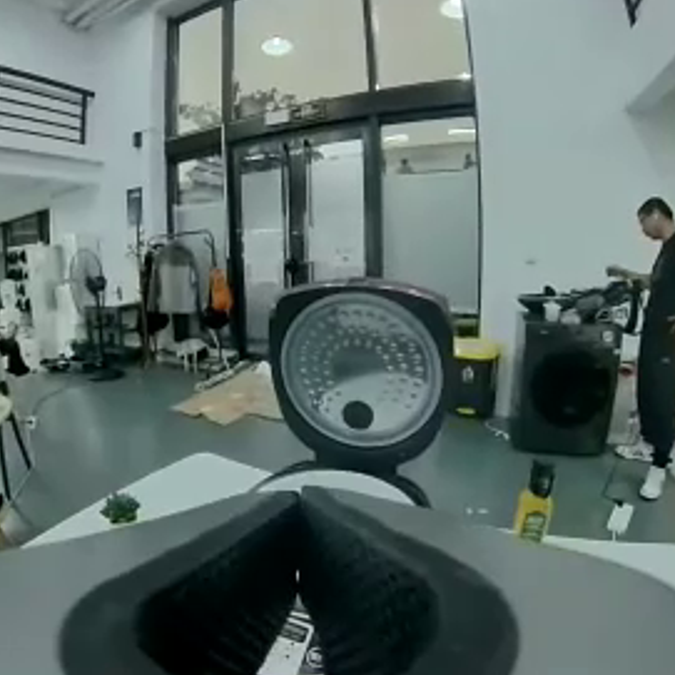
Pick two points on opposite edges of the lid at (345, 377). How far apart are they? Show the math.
Actual span ≈ 25.7 cm
Edge pixels: (272, 377), (452, 377)
Span in the image = 452 − 272 = 180 px
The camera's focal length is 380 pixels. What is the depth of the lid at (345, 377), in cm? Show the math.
Depth = focal length × actual span ÷ span in the image = 380 × 25.7 ÷ 180 = 54.3 cm
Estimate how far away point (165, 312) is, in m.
4.03
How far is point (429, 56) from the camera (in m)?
2.94
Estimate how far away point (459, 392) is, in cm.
271.2
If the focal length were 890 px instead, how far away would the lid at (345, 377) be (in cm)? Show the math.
Depth = focal length × actual span ÷ span in the image = 890 × 25.7 ÷ 180 = 127.1 cm
